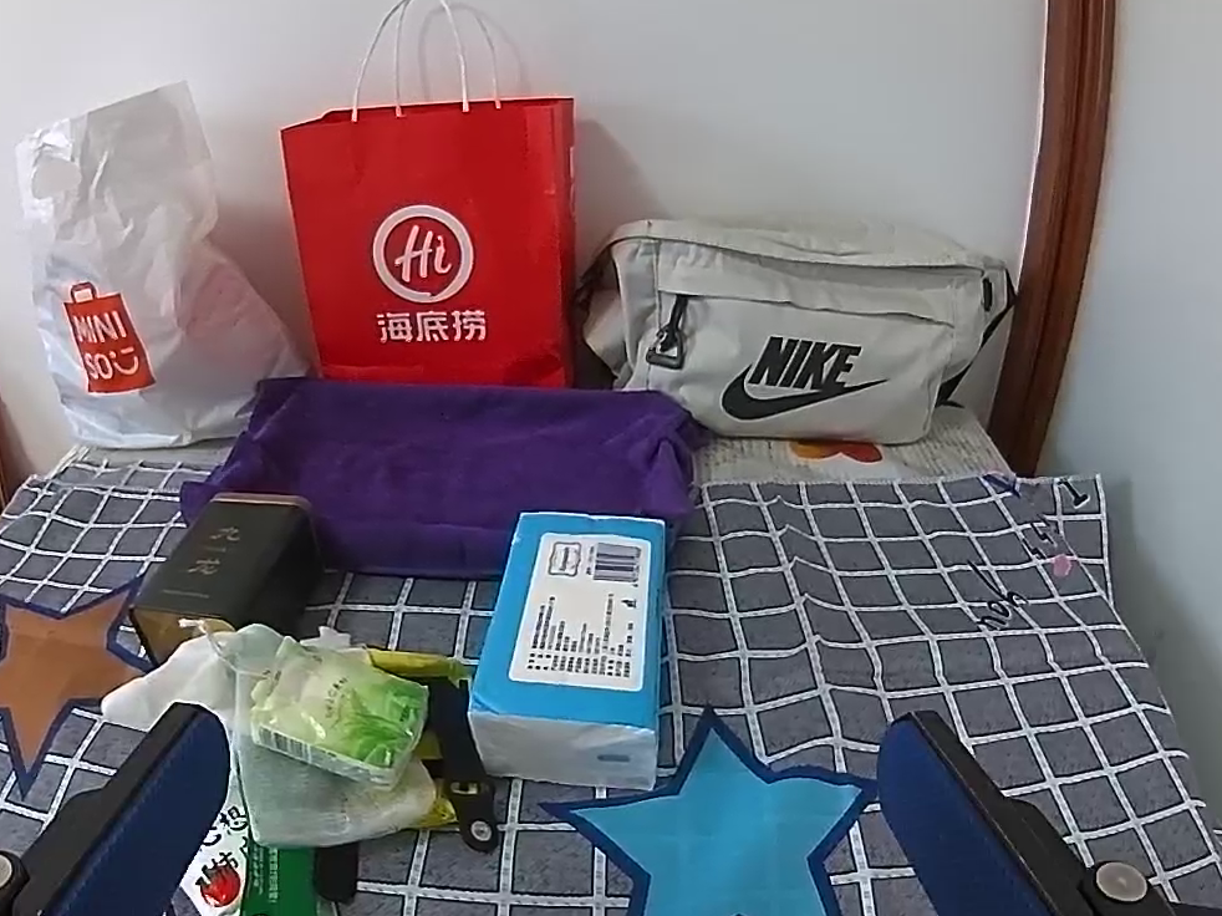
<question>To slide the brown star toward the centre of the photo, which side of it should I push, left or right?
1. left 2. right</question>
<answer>1. left</answer>
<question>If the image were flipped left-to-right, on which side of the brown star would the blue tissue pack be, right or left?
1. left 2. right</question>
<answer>1. left</answer>
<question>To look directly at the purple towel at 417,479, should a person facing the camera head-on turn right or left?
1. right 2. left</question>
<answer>1. right</answer>
